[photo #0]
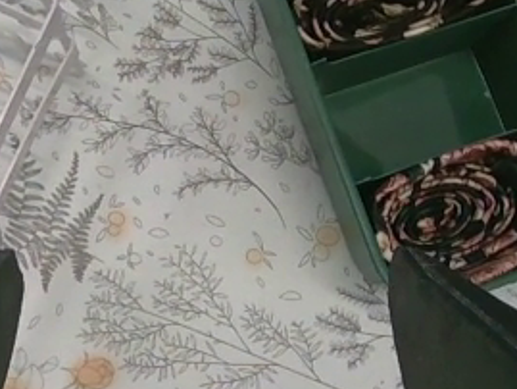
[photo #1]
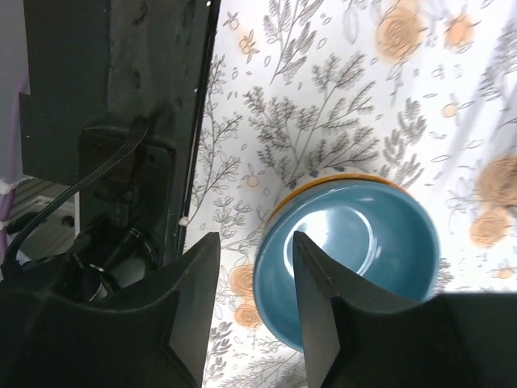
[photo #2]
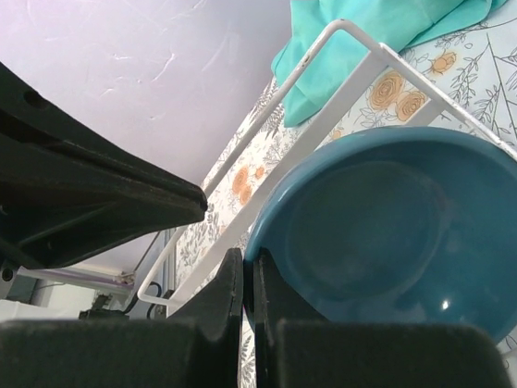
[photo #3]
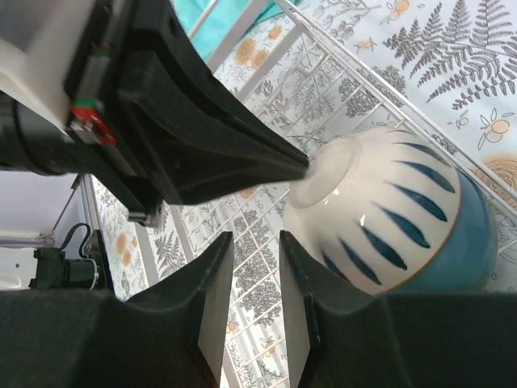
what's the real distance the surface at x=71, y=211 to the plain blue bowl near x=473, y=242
Around 88.8 cm

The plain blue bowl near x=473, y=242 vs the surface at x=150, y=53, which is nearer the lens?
The surface at x=150, y=53

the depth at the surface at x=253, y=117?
Around 17.2 cm

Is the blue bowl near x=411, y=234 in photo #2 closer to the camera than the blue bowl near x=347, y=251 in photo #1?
Yes

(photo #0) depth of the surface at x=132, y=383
Around 40.3 cm

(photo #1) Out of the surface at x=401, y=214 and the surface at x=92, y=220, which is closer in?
The surface at x=401, y=214

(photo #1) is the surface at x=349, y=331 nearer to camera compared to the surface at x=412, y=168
Yes

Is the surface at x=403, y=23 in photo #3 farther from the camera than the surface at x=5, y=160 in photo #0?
No

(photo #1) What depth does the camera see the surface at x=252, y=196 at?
Around 25.1 cm

